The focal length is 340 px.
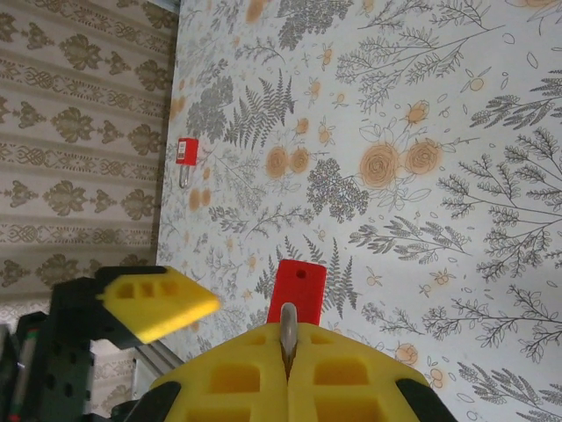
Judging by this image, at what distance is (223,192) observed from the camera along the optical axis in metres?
0.512

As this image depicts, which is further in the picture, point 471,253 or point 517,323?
point 471,253

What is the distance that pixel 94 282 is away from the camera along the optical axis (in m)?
0.194

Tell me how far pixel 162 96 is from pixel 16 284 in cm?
46.8

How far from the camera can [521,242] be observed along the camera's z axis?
0.224 metres

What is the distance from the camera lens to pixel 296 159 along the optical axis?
15.58 inches

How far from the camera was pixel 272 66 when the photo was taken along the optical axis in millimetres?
443

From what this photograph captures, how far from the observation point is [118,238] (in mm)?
717

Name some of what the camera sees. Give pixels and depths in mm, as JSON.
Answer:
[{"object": "key", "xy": [288, 323], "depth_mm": 84}, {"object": "red padlock", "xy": [186, 151], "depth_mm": 577}]

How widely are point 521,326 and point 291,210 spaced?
0.784 feet

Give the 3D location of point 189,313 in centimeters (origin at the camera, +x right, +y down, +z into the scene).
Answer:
(-5.7, 6.2, 20.7)

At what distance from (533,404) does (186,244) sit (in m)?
0.501

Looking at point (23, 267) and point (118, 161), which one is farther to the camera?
point (118, 161)

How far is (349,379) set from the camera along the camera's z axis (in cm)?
7.4

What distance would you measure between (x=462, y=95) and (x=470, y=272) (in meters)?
0.133

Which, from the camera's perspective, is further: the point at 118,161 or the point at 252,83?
the point at 118,161

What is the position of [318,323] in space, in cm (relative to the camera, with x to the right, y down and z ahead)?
(1.4, 4.4, 13.5)

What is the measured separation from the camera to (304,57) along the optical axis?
1.307ft
